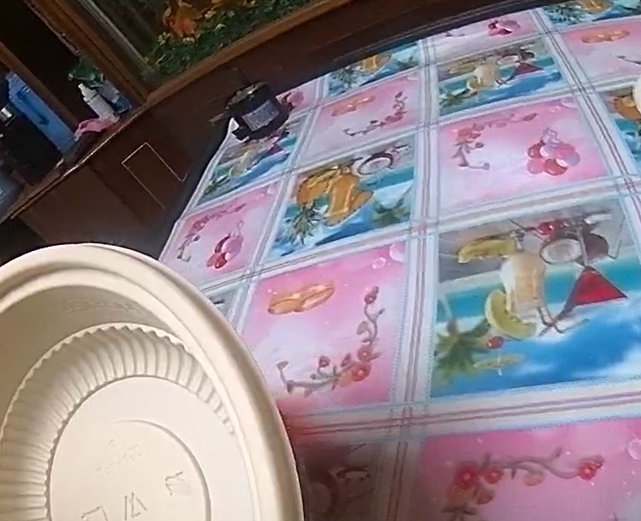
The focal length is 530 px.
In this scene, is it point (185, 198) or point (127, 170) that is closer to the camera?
point (185, 198)

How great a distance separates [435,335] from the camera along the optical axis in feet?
0.95

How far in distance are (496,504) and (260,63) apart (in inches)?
53.68

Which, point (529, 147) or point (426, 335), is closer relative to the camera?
point (426, 335)

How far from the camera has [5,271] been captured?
13.4 cm

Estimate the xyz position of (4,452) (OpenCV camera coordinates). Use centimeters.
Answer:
(-11.2, 6.2, 15.5)

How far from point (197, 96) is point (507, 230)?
4.347ft

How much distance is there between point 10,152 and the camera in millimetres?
1589

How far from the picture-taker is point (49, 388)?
0.524 ft

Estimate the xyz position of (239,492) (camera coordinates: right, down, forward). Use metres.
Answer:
(-0.021, 0.061, 0.131)

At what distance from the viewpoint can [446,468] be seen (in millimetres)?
225

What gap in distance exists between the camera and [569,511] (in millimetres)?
182

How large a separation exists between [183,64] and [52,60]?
1.537 feet

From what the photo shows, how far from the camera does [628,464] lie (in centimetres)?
18.4

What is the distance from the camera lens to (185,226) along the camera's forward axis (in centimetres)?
57.6

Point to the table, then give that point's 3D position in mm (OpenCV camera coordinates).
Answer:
[550, 507], at (99, 94, 187)

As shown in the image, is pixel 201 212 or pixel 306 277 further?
pixel 201 212

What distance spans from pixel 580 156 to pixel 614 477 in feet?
0.77
